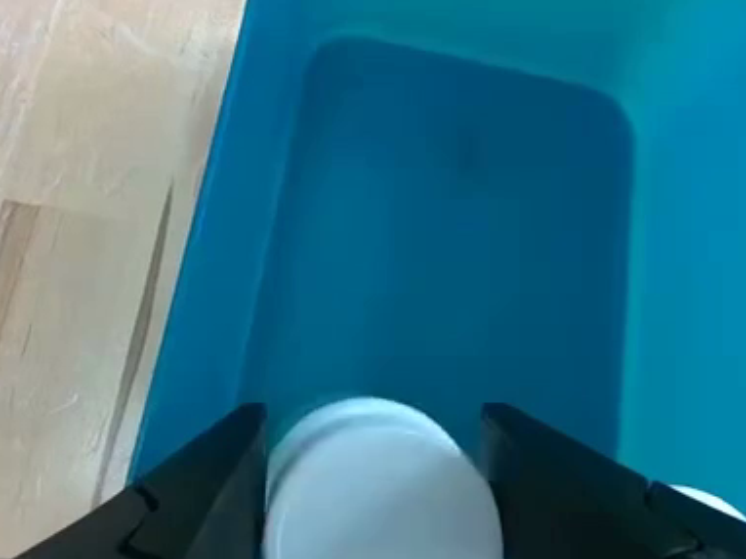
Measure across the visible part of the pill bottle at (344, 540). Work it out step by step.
True size ≈ 3.1 cm
Opposite edges: (262, 556), (497, 513)
Size in pixels = √((497 - 262)² + (556 - 513)²) = 239 px
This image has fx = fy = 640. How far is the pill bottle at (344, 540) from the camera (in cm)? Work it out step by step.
Depth = focal length · true size / size in pixels = 640 · 3.1 / 239 = 8.3 cm
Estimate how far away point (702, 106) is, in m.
0.18
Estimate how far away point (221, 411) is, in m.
0.16
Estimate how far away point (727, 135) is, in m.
0.17
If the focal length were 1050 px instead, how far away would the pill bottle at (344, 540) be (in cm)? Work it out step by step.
Depth = focal length · true size / size in pixels = 1050 · 3.1 / 239 = 13.6 cm
